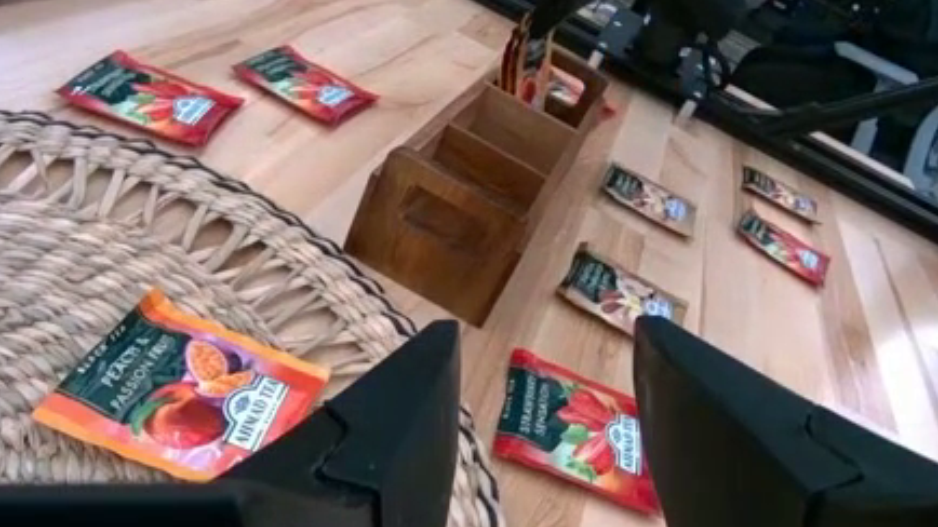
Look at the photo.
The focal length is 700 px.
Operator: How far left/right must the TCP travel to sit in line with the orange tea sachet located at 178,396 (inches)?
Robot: 4.5in left
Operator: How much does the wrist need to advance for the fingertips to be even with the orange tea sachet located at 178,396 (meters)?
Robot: 0.103m
